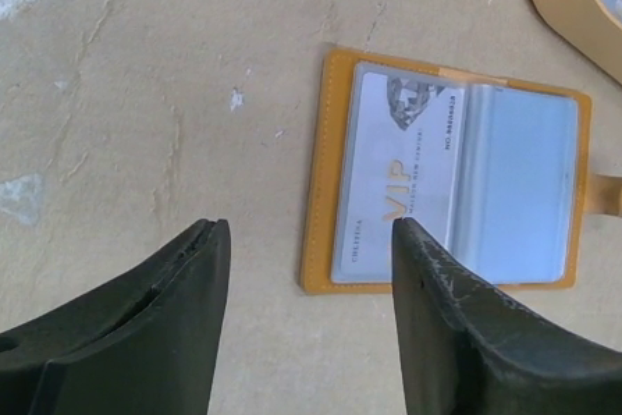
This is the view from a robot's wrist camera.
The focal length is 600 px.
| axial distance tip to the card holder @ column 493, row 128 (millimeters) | 111 |
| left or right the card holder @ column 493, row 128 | right |
